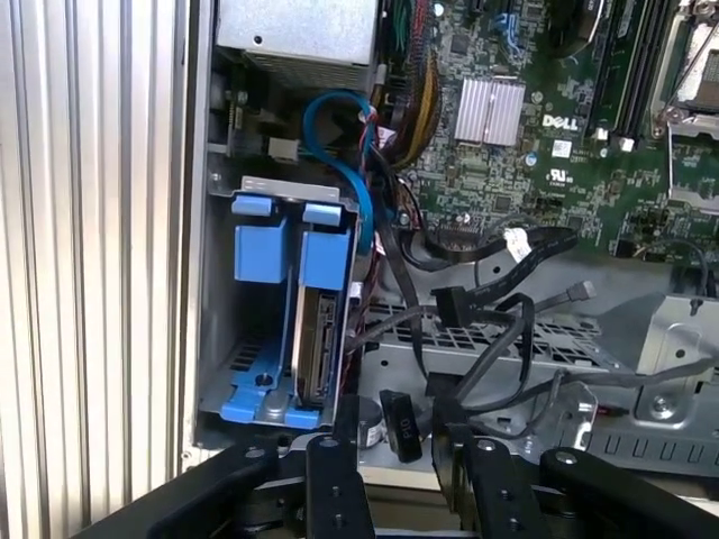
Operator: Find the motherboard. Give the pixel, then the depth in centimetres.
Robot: x=538, y=90, 31 cm
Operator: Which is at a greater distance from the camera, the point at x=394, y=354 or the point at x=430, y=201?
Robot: The point at x=430, y=201
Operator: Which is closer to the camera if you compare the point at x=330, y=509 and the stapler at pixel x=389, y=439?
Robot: Can't see any stapler
